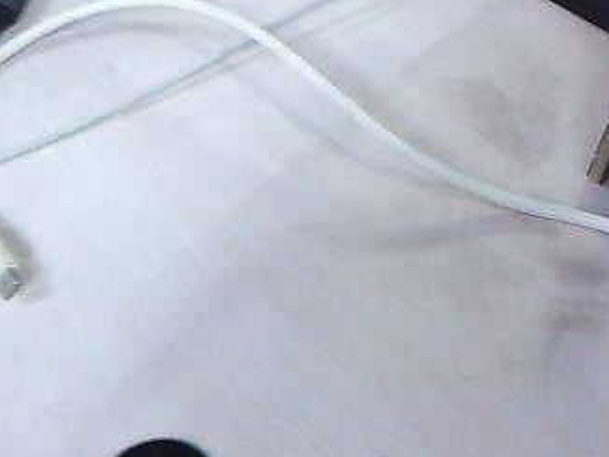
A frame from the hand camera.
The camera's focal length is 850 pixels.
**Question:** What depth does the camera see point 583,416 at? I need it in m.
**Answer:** 0.247 m.

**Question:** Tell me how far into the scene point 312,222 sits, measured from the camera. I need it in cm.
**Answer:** 28.2 cm.

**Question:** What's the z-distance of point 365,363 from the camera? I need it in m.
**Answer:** 0.256 m.

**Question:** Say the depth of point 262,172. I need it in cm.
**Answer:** 29.4 cm.

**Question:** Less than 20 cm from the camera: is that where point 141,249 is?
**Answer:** Nope.

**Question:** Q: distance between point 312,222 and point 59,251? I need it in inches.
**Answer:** 3.3 in.

